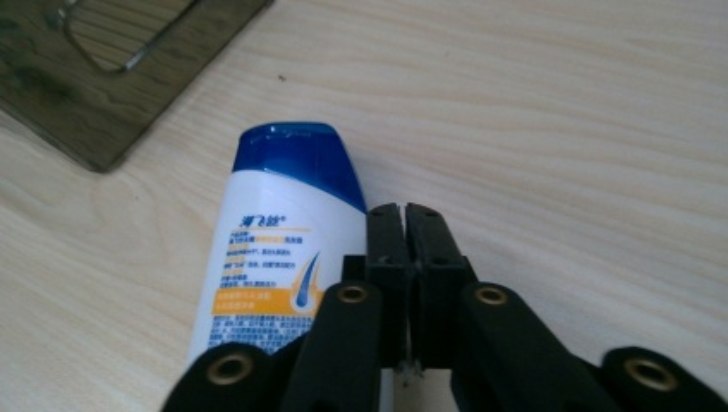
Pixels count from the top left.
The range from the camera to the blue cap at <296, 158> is 12.7cm.
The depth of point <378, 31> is 20.6cm.
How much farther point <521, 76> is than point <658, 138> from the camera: 2.5cm.
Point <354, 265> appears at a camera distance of 8.7cm.
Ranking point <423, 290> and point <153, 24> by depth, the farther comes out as point <153, 24>.
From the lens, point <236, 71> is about 20.4cm away.
